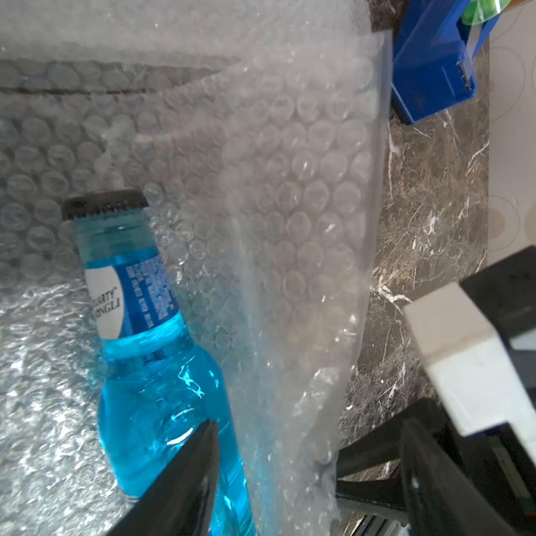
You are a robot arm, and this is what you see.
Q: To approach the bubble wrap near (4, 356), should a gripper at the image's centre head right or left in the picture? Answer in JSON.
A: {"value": "left"}
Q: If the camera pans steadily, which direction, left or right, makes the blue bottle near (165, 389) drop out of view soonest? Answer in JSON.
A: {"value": "right"}
